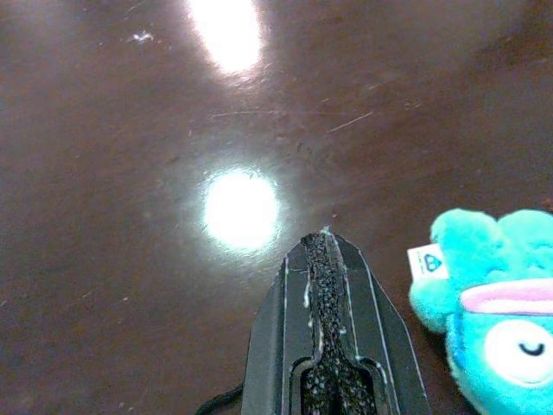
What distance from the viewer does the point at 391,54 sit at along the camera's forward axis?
0.859ft

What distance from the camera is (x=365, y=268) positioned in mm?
89

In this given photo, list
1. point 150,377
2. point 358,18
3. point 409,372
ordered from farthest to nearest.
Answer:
point 358,18 → point 150,377 → point 409,372

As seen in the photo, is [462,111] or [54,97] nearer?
[462,111]

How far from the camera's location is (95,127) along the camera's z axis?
294mm

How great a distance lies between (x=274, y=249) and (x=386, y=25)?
20.4 centimetres

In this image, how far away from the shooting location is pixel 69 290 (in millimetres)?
217

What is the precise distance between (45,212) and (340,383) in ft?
0.866

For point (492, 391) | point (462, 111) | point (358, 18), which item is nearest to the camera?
point (492, 391)

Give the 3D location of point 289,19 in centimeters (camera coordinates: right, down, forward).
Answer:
(0.9, -16.5, 31.1)

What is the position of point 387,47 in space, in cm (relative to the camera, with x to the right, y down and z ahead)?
(8.2, -12.0, 26.6)

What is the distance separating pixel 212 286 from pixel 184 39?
24.8 centimetres

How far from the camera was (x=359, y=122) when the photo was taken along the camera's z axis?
236 millimetres

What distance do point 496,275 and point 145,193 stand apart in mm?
211

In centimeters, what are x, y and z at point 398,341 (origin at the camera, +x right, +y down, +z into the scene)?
(2.4, 2.7, 7.1)

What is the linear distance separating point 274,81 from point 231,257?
0.480 ft

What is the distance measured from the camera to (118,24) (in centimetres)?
37.3

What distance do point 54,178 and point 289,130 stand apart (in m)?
0.185

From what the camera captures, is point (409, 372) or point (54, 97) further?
point (54, 97)

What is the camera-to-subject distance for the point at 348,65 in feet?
0.872

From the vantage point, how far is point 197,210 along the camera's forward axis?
228 millimetres

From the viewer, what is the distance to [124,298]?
206 mm
